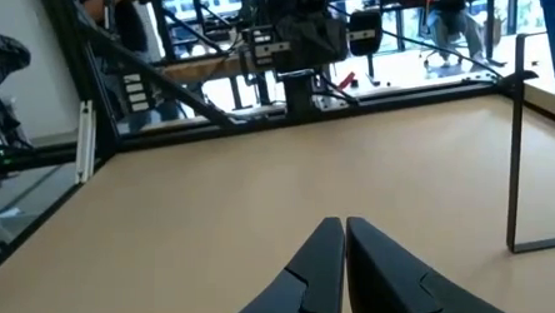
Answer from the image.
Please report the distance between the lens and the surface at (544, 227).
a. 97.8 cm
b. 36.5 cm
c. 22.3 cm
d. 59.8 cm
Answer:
b. 36.5 cm
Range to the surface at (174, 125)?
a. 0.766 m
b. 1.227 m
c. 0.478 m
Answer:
a. 0.766 m
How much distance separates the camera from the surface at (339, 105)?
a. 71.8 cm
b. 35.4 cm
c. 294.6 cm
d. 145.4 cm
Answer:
a. 71.8 cm
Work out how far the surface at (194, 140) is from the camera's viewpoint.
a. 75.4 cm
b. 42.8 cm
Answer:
a. 75.4 cm
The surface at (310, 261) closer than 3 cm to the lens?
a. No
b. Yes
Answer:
a. No
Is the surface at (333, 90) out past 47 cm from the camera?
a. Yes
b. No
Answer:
a. Yes
